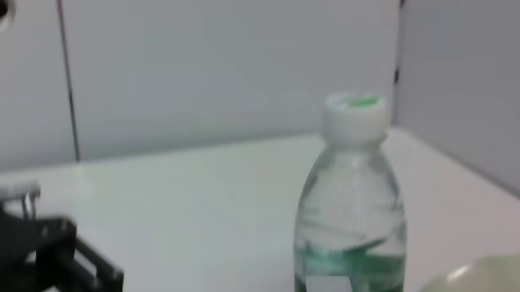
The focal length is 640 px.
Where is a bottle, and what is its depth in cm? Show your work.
Position in the image: (348, 241)
Endpoints: (294, 234), (405, 238)
Apparent span = sqrt((405 - 294)^2 + (238 - 234)^2) = 111 px
Physical span: about 5.7 cm
Distance from the camera = focal length * physical span / apparent span = 640 * 5.7 / 111 = 32.9 cm
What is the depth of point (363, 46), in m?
0.781
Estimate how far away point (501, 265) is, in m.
0.410
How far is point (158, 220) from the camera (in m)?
0.608
